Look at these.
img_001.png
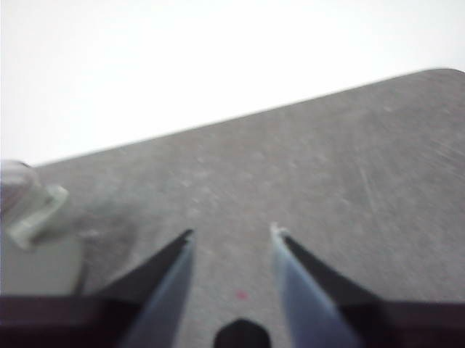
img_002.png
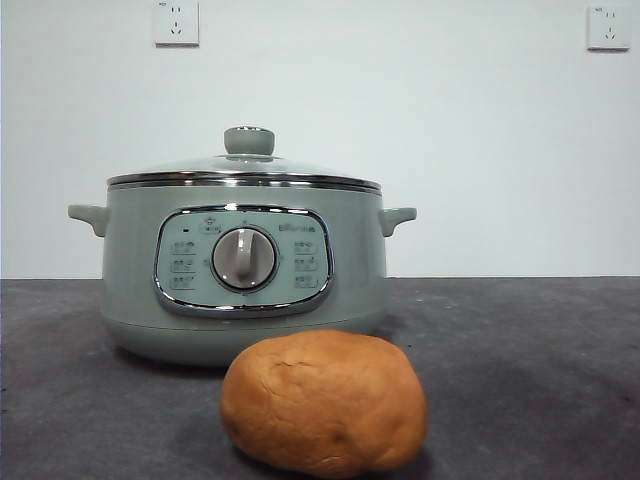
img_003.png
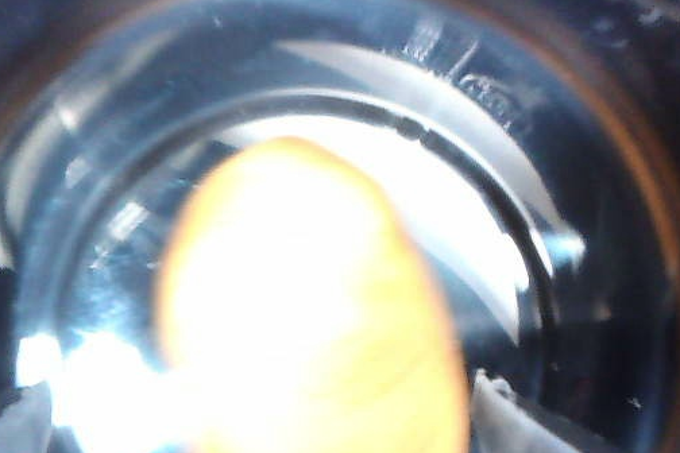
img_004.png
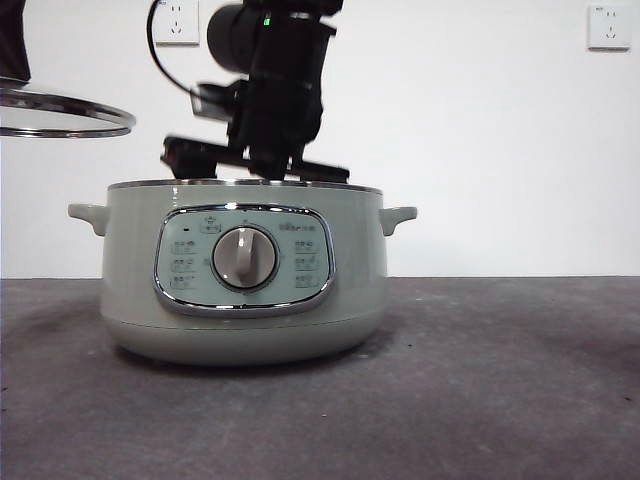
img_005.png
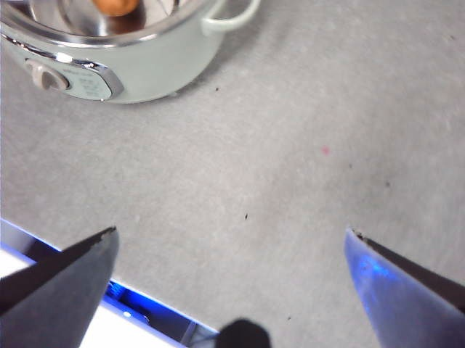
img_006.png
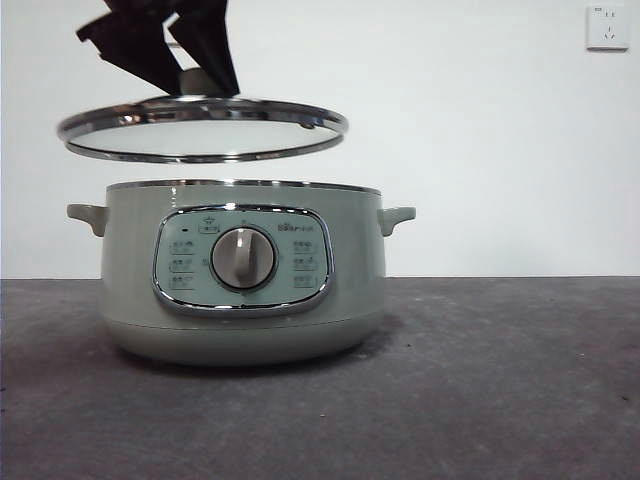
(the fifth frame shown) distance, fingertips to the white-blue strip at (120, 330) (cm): 8.4
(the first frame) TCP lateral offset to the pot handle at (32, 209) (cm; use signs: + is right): -20.1
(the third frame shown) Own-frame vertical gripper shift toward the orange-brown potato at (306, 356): up
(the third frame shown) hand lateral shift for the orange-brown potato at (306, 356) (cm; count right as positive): 0.5
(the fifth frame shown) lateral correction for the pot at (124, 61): left
